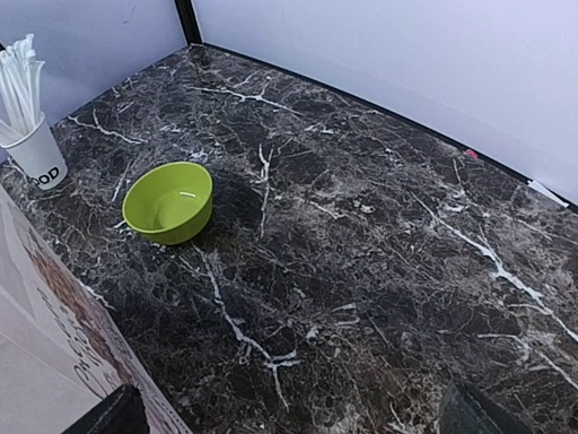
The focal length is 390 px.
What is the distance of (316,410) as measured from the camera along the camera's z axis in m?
0.306

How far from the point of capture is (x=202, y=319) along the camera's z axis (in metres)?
0.379

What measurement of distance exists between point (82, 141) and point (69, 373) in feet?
2.019

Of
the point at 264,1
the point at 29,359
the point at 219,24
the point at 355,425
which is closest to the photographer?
the point at 29,359

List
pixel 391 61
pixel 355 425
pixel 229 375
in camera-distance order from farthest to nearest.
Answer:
pixel 391 61 → pixel 229 375 → pixel 355 425

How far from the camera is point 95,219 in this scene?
49.8 cm

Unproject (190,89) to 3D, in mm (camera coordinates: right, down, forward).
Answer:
(-189, -242, 697)

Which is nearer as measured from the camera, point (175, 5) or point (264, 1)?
point (264, 1)

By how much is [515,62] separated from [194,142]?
0.465m

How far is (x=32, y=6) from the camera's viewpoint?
592mm

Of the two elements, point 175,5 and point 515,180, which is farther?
point 175,5

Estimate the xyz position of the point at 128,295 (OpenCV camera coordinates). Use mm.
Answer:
(-184, 90, 410)

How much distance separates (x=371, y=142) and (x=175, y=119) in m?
0.338

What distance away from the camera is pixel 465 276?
36.8 centimetres

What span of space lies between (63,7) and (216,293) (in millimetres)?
705

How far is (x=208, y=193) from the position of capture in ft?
1.391

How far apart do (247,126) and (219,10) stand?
0.367m

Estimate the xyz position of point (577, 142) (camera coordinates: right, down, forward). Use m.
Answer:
(0.350, -0.089, 0.373)

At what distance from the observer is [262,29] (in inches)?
27.69

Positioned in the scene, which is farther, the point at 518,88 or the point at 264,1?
the point at 264,1

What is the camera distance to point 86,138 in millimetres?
646

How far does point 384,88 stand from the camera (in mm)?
572
